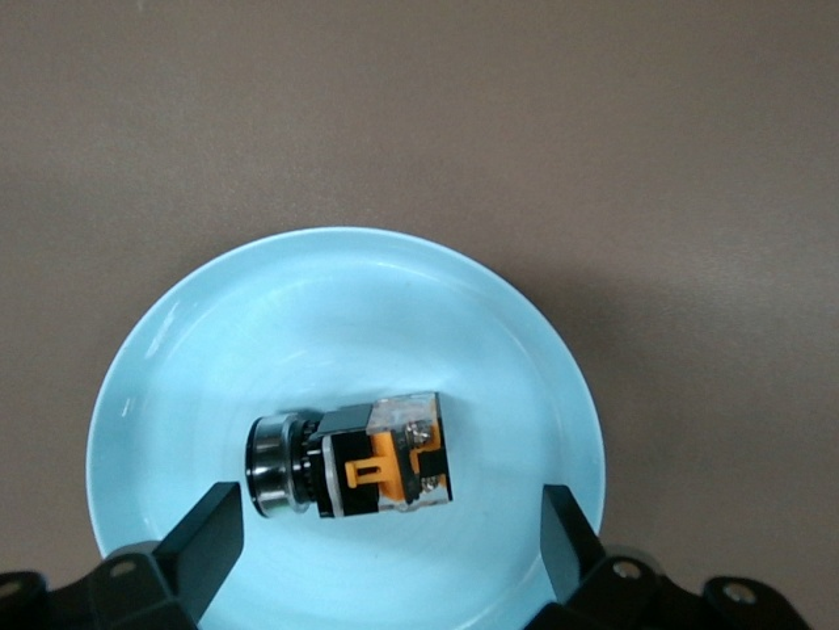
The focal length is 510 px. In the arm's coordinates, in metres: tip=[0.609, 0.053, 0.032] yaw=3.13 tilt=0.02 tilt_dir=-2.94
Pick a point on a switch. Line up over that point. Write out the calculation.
Switch: pixel (354, 466)
Spot straight below the gripper: (392, 506)
Offset right in the image ≈ -0.012 m
Offset up in the image ≈ 0.014 m
Image right, in the arm's axes = (cos(yaw), sin(yaw)) = (cos(3.13), sin(3.13)) = (-1.000, 0.012)
Image up, in the arm's axes = (-sin(yaw), cos(yaw)) = (-0.012, -1.000)
Move = offset right × image right + offset up × image up = -0.012 × (-1.000, 0.012) + 0.014 × (-0.012, -1.000) = (0.012, -0.014) m
New position = tip + move = (0.609, 0.053) + (0.012, -0.014) = (0.621, 0.039) m
Length of the move = √(0.012² + (-0.014)²) = 0.018 m
Lined up already (within 0.02 m)? 0.018 < 0.02, so yes
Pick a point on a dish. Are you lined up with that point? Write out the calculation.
Dish: pixel (341, 309)
Spot straight below the gripper: (392, 506)
Offset right in the image ≈ -0.019 m
Offset up in the image ≈ 0.065 m
Image right, in the arm's axes = (cos(yaw), sin(yaw)) = (cos(3.13), sin(3.13)) = (-1.000, 0.012)
Image up, in the arm's axes = (-sin(yaw), cos(yaw)) = (-0.012, -1.000)
Move = offset right × image right + offset up × image up = -0.019 × (-1.000, 0.012) + 0.065 × (-0.012, -1.000) = (0.018, -0.065) m
New position = tip + move = (0.609, 0.053) + (0.018, -0.065) = (0.627, -0.012) m
Length of the move = √(0.018² + (-0.065)²) = 0.067 m
Lined up (within 0.02 m)? 0.067 ≥ 0.02, so no
